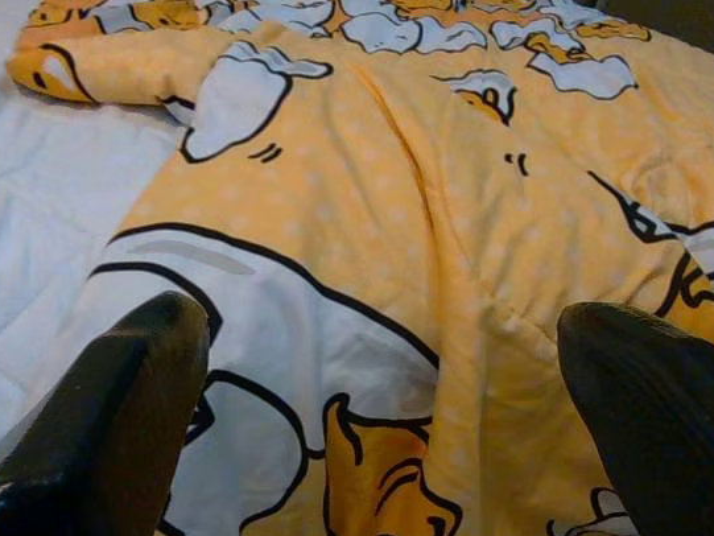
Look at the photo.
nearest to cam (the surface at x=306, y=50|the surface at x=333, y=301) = The surface at x=333, y=301.
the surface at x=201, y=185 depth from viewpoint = 33.3 centimeters.
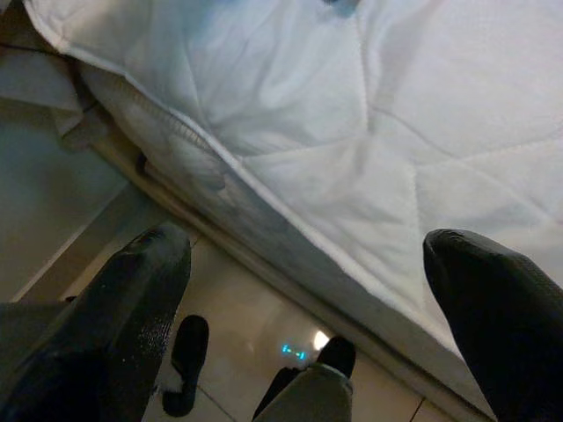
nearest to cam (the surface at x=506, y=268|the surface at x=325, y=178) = The surface at x=506, y=268.
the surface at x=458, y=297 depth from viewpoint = 8.6 centimeters.
